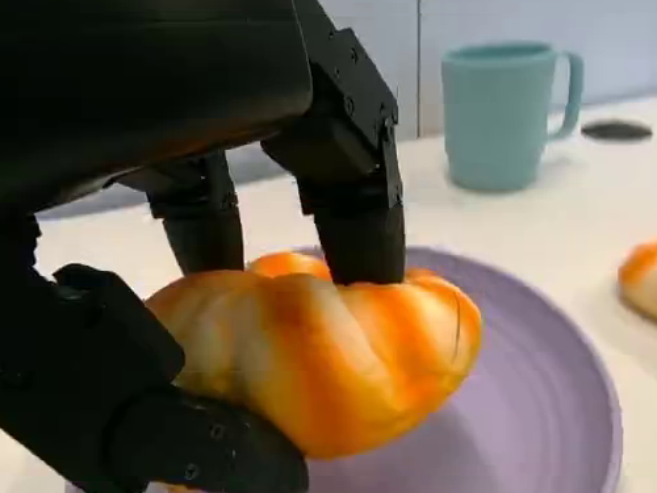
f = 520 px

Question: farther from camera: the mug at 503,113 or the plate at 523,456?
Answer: mug

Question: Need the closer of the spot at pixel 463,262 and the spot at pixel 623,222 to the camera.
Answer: spot at pixel 463,262

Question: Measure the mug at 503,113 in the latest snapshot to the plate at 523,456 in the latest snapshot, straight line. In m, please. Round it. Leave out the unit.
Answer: 0.23

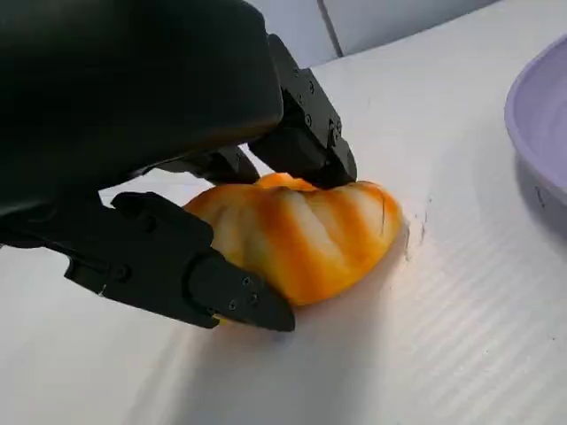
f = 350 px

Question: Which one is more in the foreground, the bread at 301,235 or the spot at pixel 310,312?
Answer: bread at 301,235

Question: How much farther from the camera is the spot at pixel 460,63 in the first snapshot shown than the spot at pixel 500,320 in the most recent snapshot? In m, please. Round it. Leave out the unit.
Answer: 0.22

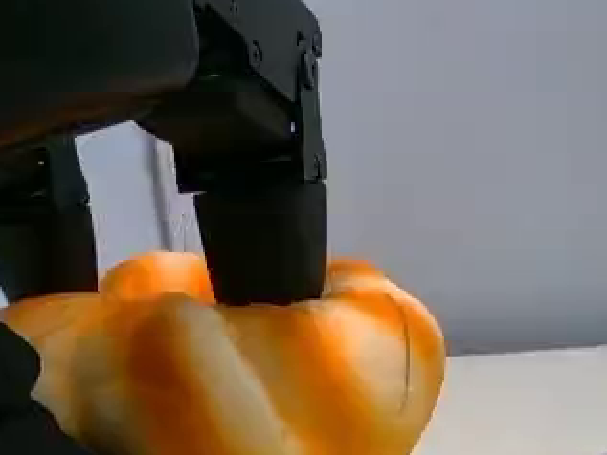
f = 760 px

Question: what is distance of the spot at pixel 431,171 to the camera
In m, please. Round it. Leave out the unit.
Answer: 0.42

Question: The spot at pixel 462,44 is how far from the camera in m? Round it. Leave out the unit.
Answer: 0.41

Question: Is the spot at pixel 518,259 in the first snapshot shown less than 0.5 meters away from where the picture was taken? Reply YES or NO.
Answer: YES

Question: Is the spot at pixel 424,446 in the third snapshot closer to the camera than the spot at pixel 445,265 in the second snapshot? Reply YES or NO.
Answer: NO

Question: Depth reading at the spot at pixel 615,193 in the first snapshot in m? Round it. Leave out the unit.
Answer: 0.36

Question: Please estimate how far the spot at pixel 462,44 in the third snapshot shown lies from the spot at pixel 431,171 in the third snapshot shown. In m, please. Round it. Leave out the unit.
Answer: 0.07

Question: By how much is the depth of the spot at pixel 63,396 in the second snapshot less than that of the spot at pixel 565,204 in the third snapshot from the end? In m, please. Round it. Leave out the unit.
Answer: 0.17

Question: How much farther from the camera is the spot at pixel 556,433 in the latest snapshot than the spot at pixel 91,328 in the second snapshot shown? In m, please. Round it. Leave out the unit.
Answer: 0.09

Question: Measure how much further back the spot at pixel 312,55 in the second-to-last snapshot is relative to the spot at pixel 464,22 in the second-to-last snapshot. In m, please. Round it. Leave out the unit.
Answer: 0.09

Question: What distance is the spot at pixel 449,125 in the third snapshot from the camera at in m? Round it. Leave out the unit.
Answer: 0.42

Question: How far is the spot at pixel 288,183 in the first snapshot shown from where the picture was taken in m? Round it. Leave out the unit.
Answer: 0.43

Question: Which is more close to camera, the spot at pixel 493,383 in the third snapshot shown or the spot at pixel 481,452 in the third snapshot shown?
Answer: spot at pixel 481,452 in the third snapshot shown

